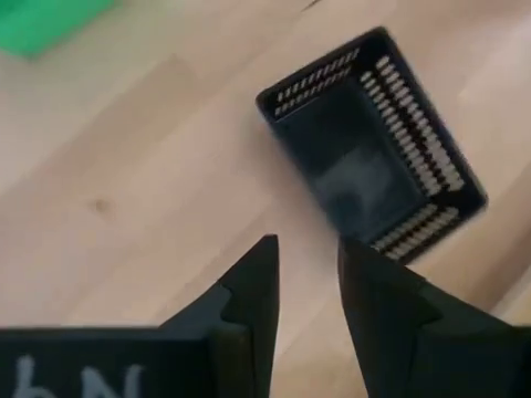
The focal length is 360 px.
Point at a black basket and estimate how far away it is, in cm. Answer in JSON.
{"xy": [367, 166], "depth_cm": 31.1}
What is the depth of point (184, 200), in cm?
28.5
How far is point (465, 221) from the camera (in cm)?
27.6
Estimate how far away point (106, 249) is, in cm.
27.2
